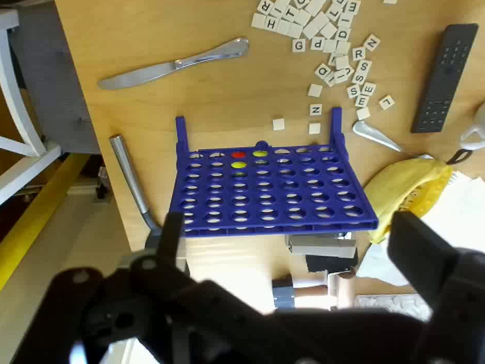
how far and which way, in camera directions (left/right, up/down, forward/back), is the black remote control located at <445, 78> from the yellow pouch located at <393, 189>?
1.3 in to the right; 6.8 in up; 3.9 in back
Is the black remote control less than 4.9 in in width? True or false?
True
